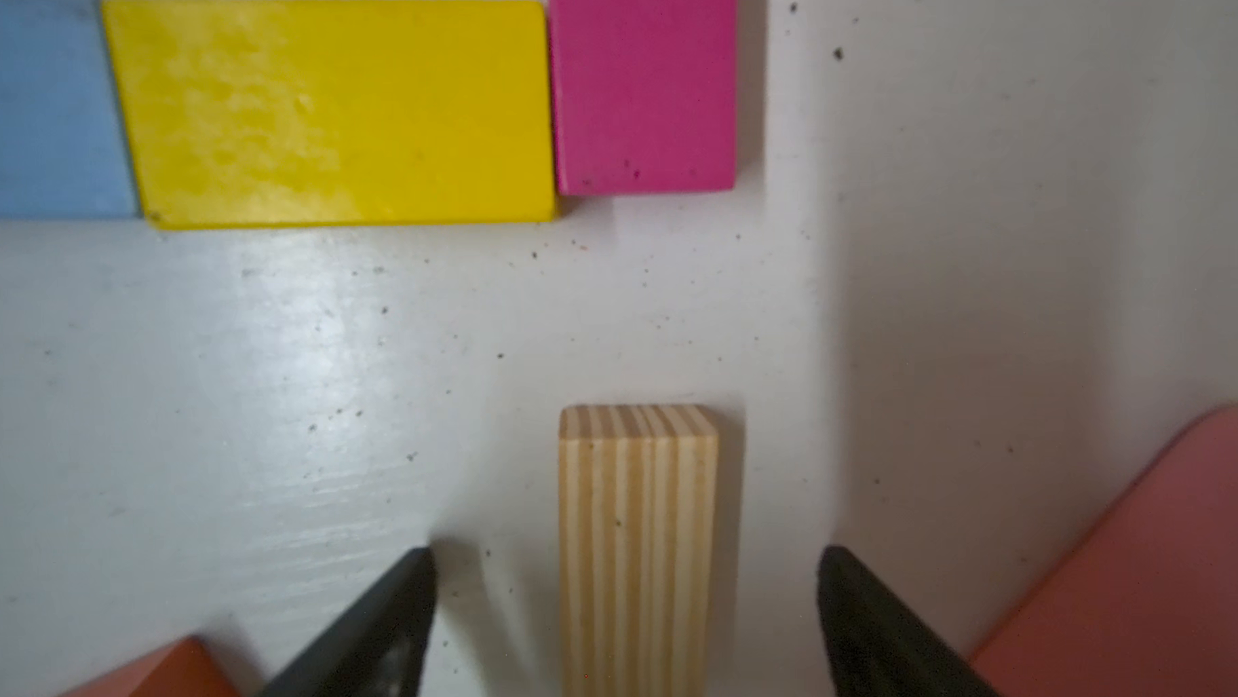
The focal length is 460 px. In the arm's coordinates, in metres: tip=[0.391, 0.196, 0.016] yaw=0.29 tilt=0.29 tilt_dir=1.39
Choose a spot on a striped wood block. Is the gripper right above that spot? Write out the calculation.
Striped wood block: at (635, 554)
Spot straight below the gripper: (624, 578)
Offset right in the image: about 0.002 m
Offset up in the image: about 0.009 m
Image right, in the arm's axes = (cos(yaw), sin(yaw)) = (cos(0.29), sin(0.29)) = (0.958, 0.286)
Image up, in the arm's axes = (-sin(yaw), cos(yaw)) = (-0.286, 0.958)
Move = offset right * image right + offset up * image up = 0.002 * (0.958, 0.286) + 0.009 * (-0.286, 0.958) = (-0.001, 0.009) m
Goal = tip + move = (0.391, 0.196) + (-0.001, 0.009) = (0.390, 0.205) m
Length of the move = sqrt((-0.001)^2 + 0.009^2) = 0.009 m
Lined up (within 0.02 m)? 0.009 < 0.02, so yes
